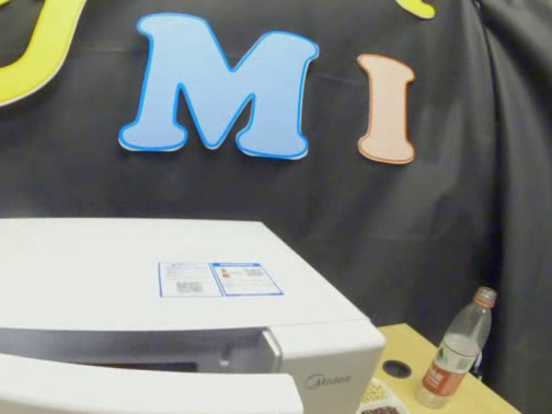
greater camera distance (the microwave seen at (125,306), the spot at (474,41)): spot at (474,41)
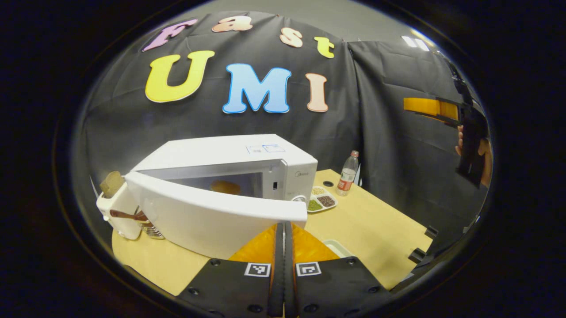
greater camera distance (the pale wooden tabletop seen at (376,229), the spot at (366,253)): pale wooden tabletop seen at (376,229)
